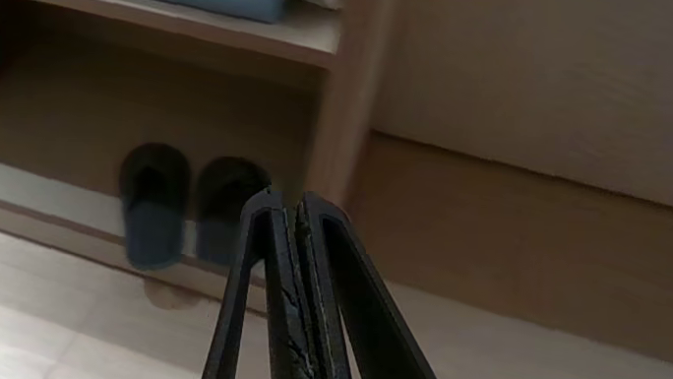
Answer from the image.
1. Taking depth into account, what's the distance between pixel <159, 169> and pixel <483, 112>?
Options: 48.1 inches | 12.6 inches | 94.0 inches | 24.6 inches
24.6 inches
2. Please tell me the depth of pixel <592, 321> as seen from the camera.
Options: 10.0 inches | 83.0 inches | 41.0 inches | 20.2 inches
41.0 inches
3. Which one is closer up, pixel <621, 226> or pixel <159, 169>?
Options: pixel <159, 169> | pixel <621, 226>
pixel <159, 169>
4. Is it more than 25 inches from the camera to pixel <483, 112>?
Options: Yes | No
Yes
